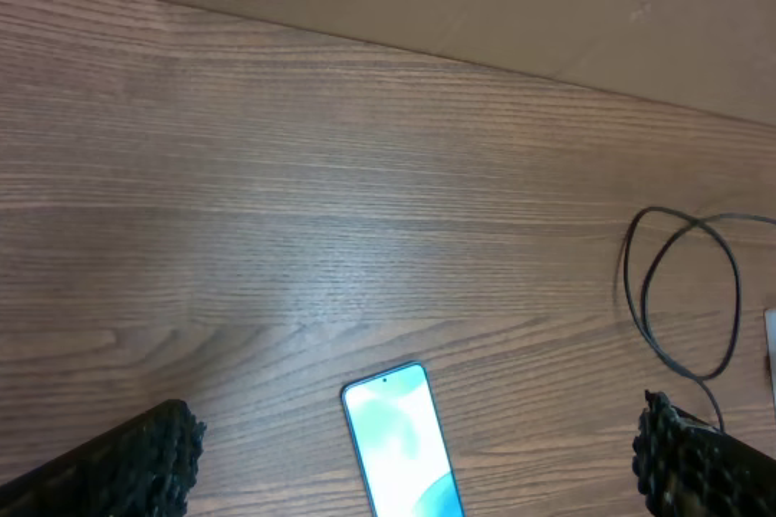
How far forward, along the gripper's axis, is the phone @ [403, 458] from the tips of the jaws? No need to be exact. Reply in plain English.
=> Only counting the approach direction, the phone @ [403, 458] is forward of the fingertip plane by 21 cm.
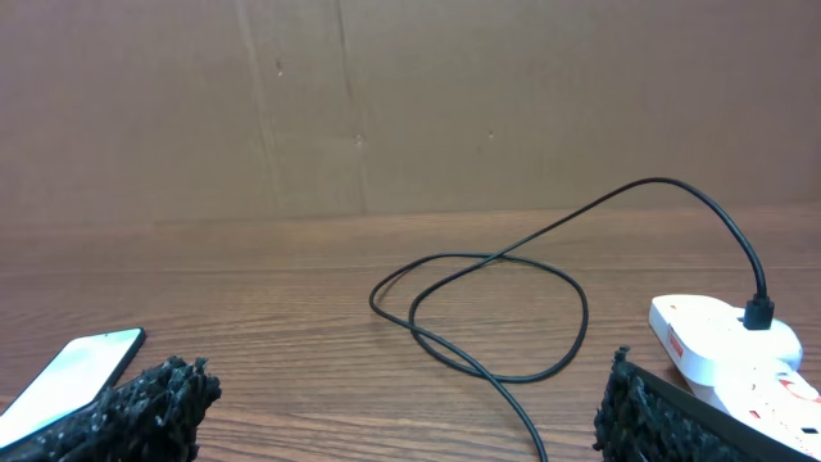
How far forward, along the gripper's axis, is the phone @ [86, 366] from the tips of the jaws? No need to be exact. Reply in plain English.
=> Only counting the approach direction, the phone @ [86, 366] is forward of the fingertip plane by 22 cm.
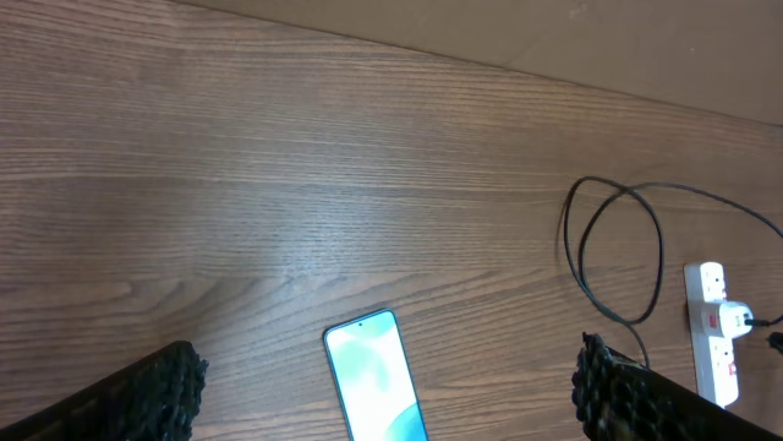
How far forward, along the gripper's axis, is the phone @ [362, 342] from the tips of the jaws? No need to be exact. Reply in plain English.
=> Only counting the approach direction, the phone @ [362, 342] is forward of the fingertip plane by 23 cm.
